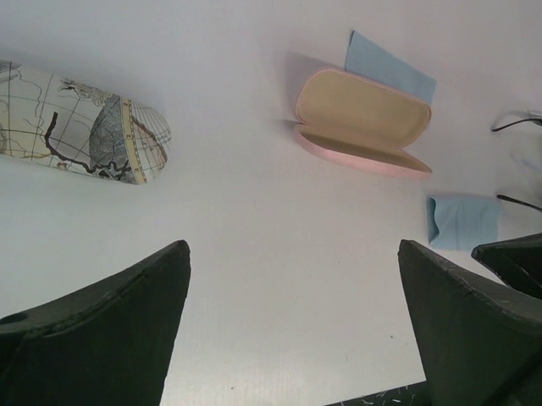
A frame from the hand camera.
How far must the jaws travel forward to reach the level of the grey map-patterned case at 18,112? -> Around 0.106 m forward.
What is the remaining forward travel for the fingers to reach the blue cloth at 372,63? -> Roughly 0.318 m ahead of the tips.
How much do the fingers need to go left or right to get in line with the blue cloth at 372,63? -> I'd say 0.089 m right.
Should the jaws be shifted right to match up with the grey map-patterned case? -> no
